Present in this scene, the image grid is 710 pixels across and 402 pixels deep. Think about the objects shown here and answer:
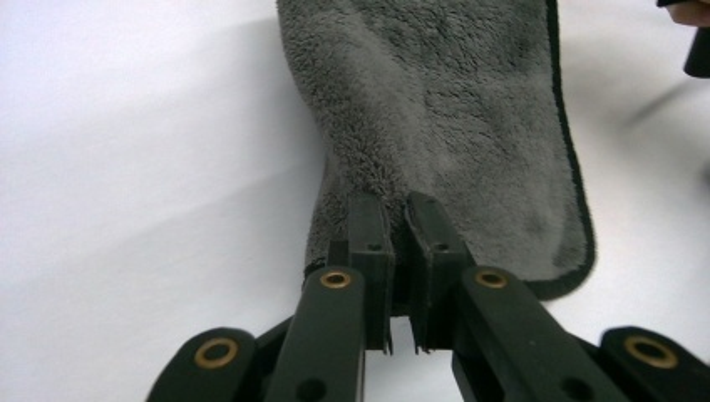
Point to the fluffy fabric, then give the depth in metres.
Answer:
(452, 118), 0.166 metres

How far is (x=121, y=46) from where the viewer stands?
18.6cm

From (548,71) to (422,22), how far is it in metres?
0.08

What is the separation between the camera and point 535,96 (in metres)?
0.19

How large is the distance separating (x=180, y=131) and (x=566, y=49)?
0.30 m

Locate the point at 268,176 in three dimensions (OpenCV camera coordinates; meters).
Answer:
(-0.042, -0.012, 0.176)

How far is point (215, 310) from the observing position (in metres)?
0.14

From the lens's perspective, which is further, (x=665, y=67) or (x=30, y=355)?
(x=665, y=67)

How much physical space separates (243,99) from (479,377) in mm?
171

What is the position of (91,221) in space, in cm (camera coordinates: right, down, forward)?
(-10.7, 0.8, 14.6)

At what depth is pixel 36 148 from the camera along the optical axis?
0.501 ft

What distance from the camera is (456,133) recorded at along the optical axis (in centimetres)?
16.5

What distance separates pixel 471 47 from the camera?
177mm

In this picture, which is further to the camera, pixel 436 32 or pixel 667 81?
pixel 667 81

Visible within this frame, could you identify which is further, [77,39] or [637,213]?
[637,213]

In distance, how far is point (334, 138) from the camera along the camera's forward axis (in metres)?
0.12

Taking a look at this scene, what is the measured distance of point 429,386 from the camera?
0.499ft

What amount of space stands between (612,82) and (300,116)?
258mm
